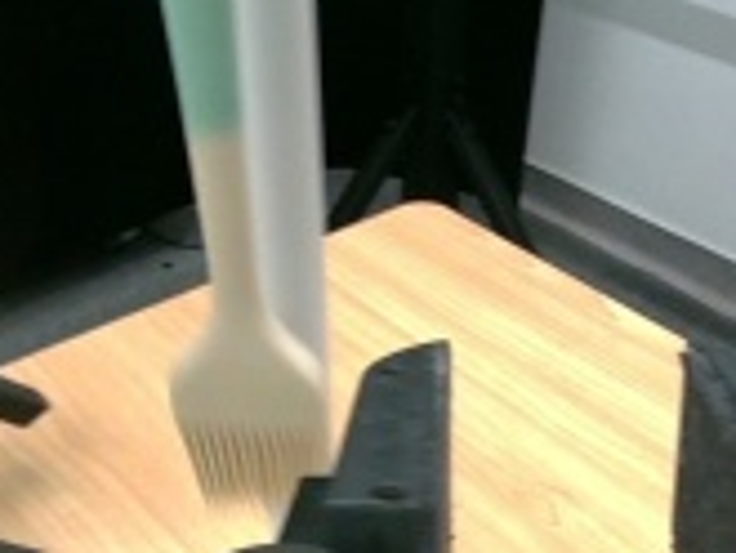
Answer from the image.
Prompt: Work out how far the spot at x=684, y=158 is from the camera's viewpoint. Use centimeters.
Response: roughly 164 centimeters

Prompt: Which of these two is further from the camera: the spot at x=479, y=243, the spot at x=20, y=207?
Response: the spot at x=20, y=207

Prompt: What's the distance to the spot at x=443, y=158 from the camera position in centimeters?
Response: roughly 163 centimeters

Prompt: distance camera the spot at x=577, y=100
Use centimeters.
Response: roughly 178 centimeters

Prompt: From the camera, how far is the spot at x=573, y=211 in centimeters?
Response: roughly 189 centimeters

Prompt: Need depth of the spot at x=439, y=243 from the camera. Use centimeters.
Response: roughly 73 centimeters

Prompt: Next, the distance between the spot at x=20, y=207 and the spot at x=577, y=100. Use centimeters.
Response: roughly 98 centimeters

